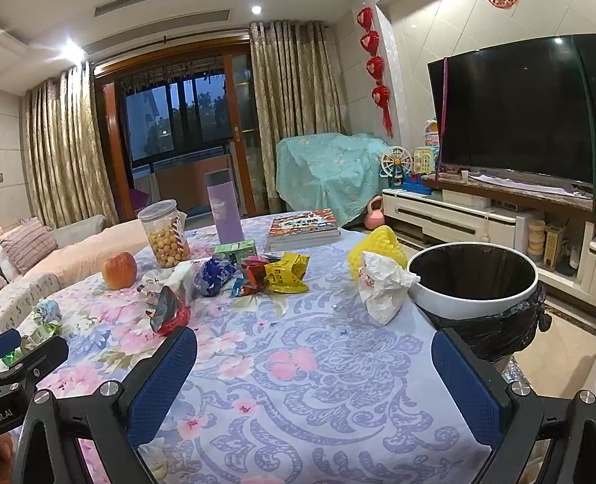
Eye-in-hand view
> Which one's further back, the crumpled white paper at <382, 283> or the spot at <327, 122>?
The spot at <327, 122>
> Give me the difference in range between the spot at <361, 203> and the spot at <399, 475>, the first being farther. No need to be exact.
About 78 in
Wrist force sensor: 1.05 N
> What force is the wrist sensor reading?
1.05 N
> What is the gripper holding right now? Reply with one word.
Nothing
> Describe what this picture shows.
Open gripper jaws face a table with a floral cloth in a living room, with crumpled wrappers, a fruit, a clear jar and a stack of books on it, and a bin with a black liner beside it.
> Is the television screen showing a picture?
No, it's off.
> What's the z-distance of the trash bin at <473, 287> from the camera? No need to be exact.
About 17 in
